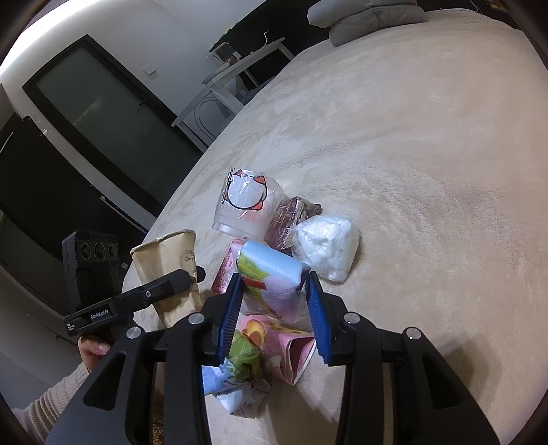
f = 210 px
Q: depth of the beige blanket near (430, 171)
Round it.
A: Its depth is about 6 inches.
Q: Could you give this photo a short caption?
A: A black gripper reaches into a pile of crumpled packaging on a beige bed.
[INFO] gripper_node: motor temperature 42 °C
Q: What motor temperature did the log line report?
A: 42 °C
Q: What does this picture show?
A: It shows a tilted view of a black gripper over a cluster of colourful wrappers and containers on a beige fabric surface, with a person's hand at the left edge.
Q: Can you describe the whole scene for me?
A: A heap of crumpled wrappers and containers in pink, blue, white and brown lies on a wide beige bed, with black gripper fingers in front of it. A hand and a cream knitted sleeve show at the lower left. Behind are grey cushions, a pale table and a white wall with a dark-framed panel, all tilted by the camera angle.
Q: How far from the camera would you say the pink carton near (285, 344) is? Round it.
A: Approximately 5 inches.
